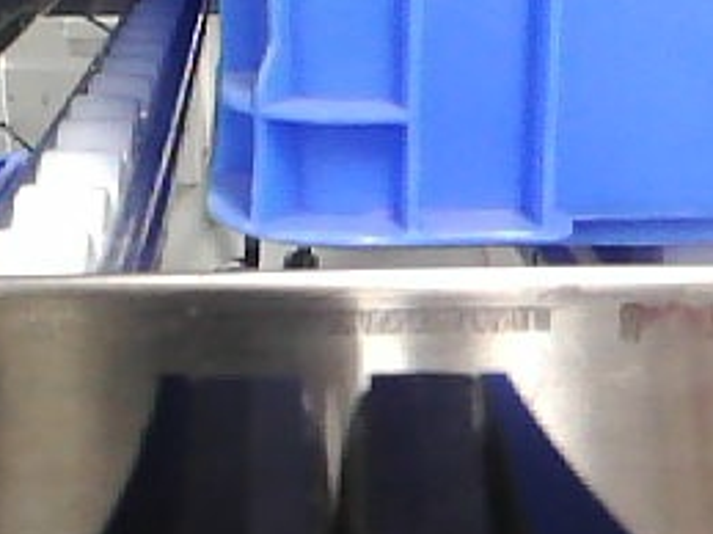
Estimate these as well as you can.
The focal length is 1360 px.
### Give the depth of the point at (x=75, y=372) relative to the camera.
About 219 mm.

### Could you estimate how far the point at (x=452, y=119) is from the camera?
About 267 mm.

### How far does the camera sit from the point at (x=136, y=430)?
About 223 mm.

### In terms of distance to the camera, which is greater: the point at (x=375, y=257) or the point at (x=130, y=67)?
The point at (x=130, y=67).

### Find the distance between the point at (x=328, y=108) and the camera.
About 262 mm.

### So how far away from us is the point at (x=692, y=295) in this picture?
About 229 mm.

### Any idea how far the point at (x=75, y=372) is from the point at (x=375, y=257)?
About 74 mm.

